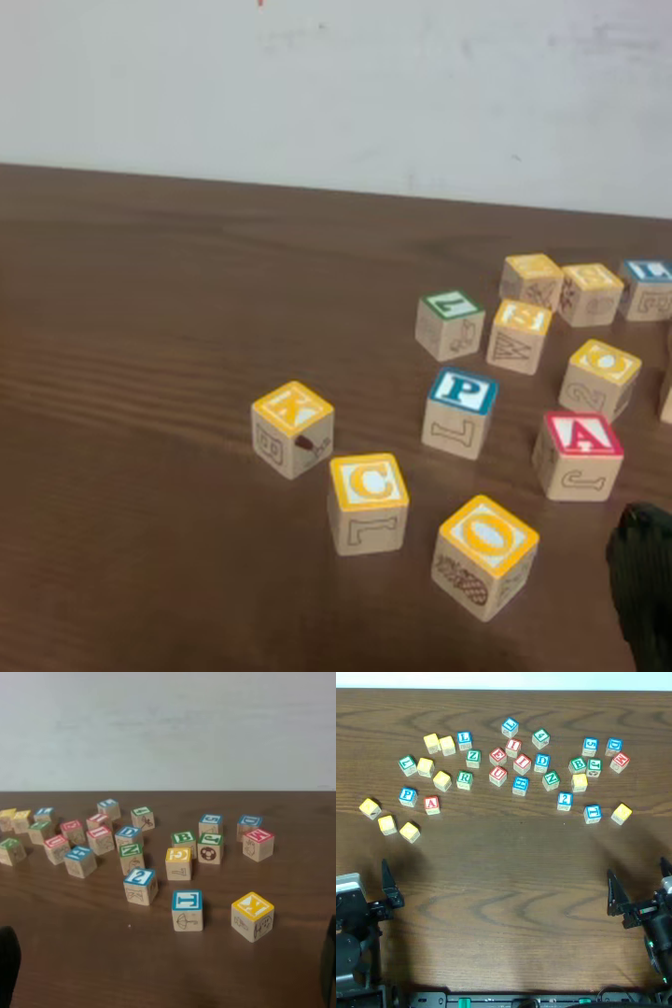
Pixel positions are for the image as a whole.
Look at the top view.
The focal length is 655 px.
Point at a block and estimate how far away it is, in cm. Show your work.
Pixel: (582, 450)
Endpoints: (534, 456), (622, 456)
Apparent span = 622 - 534 = 88 px
Physical span ≈ 3.9 cm
Depth = focal length · physical span / apparent span = 655 · 3.9 / 88 = 29.0 cm
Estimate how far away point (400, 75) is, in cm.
56.1
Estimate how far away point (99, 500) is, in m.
0.31
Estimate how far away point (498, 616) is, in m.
0.26
